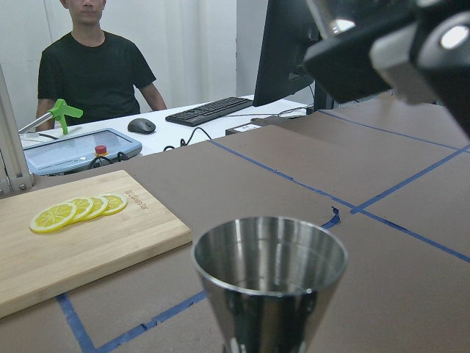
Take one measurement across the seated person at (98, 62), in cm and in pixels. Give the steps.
True size ≈ 49.4 cm
Edge pixels: (40, 62), (147, 62)
Size in the image = 147 − 40 = 107 px
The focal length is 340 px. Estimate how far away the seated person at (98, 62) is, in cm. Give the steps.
Distance = focal length × true size / size in the image = 340 × 49.4 / 107 = 157.0 cm
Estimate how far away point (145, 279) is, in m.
0.38
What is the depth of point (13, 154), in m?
0.53
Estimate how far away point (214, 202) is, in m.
0.54
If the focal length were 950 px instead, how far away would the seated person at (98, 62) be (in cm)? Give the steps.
Distance = focal length × true size / size in the image = 950 × 49.4 / 107 = 438.6 cm
